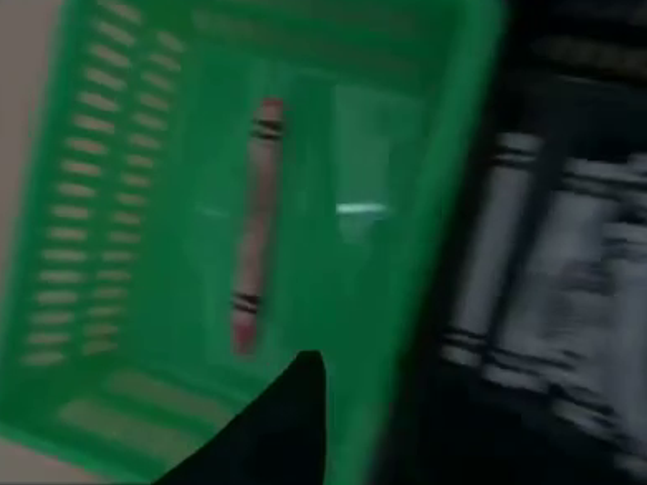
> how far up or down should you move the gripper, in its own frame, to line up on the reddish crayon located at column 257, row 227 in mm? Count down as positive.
-6
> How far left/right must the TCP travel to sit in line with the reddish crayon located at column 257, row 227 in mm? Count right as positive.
-29
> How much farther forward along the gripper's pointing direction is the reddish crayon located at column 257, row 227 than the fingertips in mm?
88
